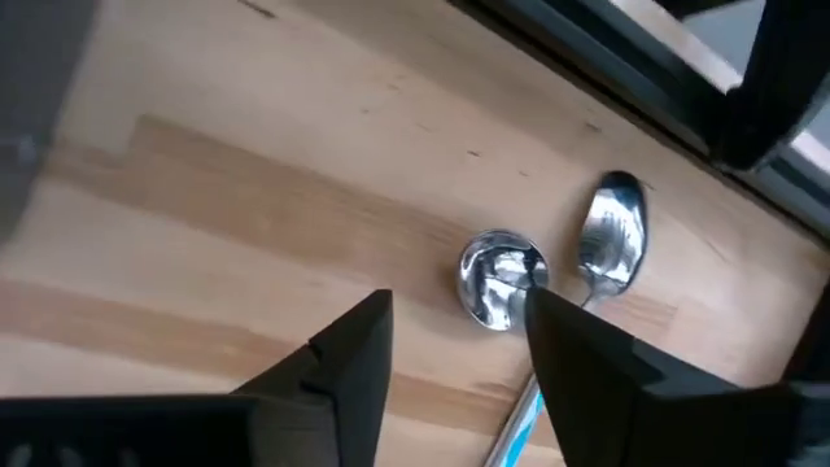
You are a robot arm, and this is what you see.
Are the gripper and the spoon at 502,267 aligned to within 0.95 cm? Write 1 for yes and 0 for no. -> 0
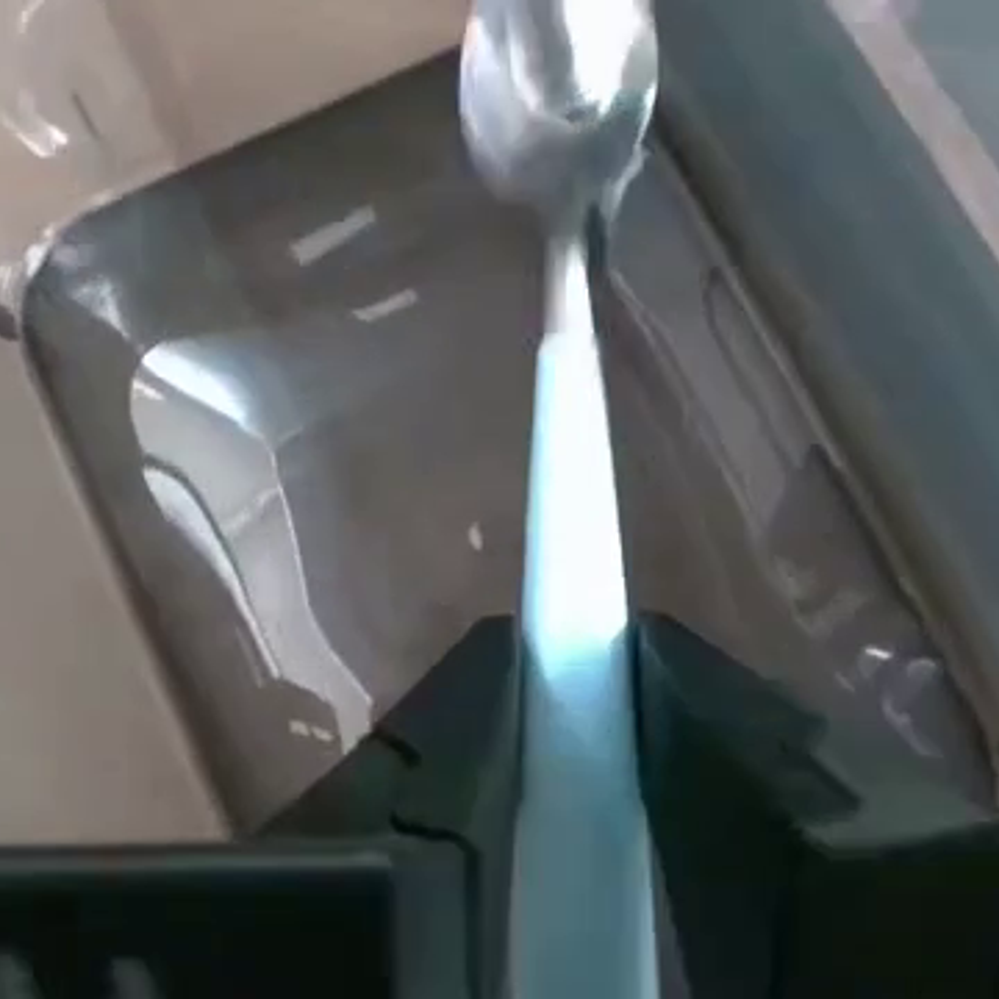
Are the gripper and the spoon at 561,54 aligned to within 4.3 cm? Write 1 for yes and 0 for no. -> 0
